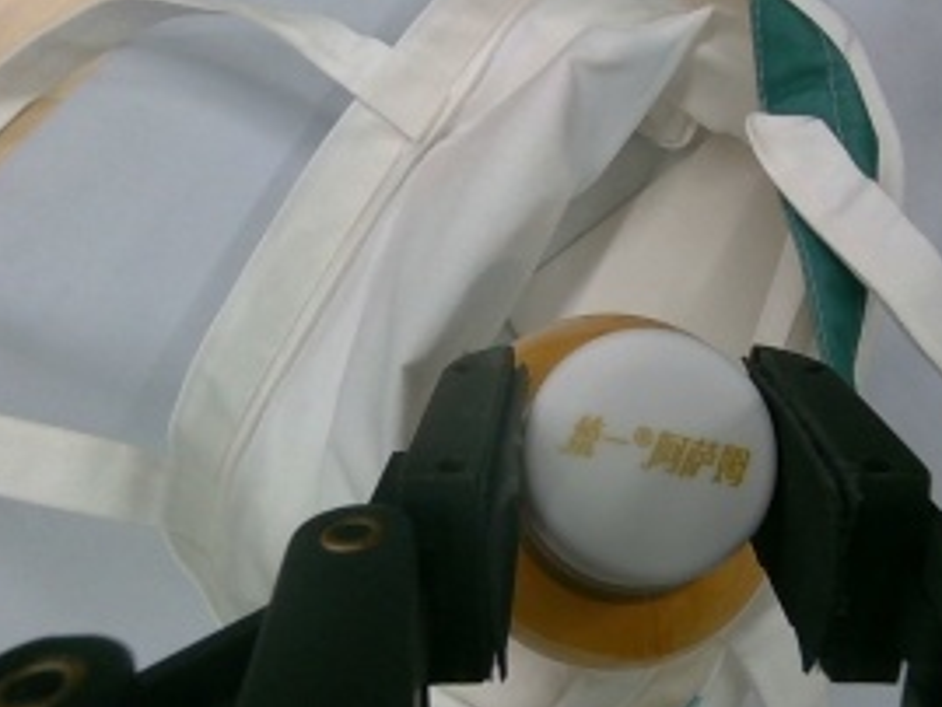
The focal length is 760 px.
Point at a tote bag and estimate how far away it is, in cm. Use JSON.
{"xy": [607, 145], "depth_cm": 27.5}
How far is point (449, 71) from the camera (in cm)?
30.2
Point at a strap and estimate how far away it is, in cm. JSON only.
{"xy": [856, 218], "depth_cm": 23.2}
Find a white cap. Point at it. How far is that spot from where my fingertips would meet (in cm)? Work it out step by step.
Where the fingertips would meet: at (625, 411), depth: about 11.4 cm
White cap: at (649, 446), depth: about 8.9 cm
Ahead = object depth - fingertip depth = 8.9 - 11.4 = -2.5 cm
Right of the fingertips: about 0.1 cm
Down from the fingertips: about 0.3 cm
Straight-line distance = sqrt(ahead^2 + right^2 + down^2) = sqrt((-2.5)^2 + 0.1^2 + 0.3^2) = 2.5 cm
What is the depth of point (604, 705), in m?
0.21
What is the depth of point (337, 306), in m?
0.29
